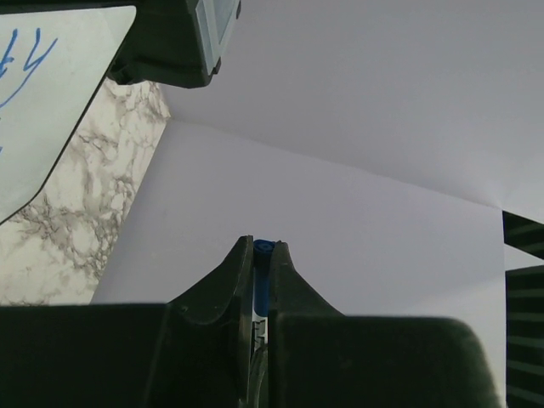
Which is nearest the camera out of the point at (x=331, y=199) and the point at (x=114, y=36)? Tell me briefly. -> The point at (x=114, y=36), by the look of it.
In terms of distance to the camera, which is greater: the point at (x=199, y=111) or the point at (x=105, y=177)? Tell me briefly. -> The point at (x=199, y=111) is farther.
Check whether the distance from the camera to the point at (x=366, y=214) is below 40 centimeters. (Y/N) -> N
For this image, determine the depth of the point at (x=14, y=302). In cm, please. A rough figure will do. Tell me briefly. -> It's roughly 48 centimeters from the lens.
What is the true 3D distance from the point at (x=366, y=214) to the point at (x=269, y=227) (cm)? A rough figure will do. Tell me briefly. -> 26 centimeters
